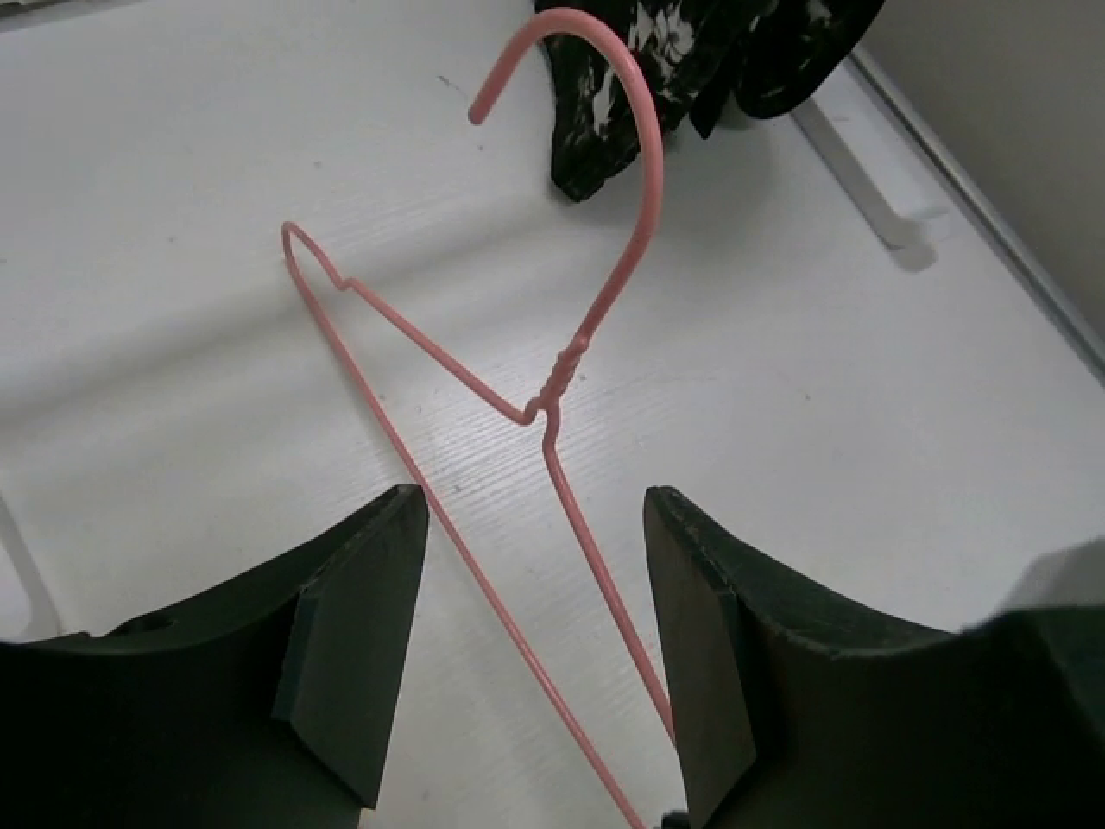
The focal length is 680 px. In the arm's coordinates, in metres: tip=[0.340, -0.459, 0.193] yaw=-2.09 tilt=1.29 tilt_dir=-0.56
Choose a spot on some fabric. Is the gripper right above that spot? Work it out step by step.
Fabric: pixel (765, 52)
Where the gripper would land: (484, 606)
Gap right in the picture ≈ 0.135 m
Gap up in the picture ≈ 0.282 m
Picture right, in the arm's axes = (cos(yaw), sin(yaw)) = (cos(-2.09), sin(-2.09)) = (-0.496, -0.868)
Picture up, in the arm's axes = (-sin(yaw), cos(yaw)) = (0.868, -0.496)
Move = gap right · picture right + gap up · picture up = 0.135 · (-0.496, -0.868) + 0.282 · (0.868, -0.496) = (0.178, -0.257) m
New position = tip + move = (0.340, -0.459) + (0.178, -0.257) = (0.518, -0.716) m
Length of the move = √(0.178² + (-0.257)²) = 0.313 m
Lined up (within 0.02 m)? 0.313 ≥ 0.02, so no
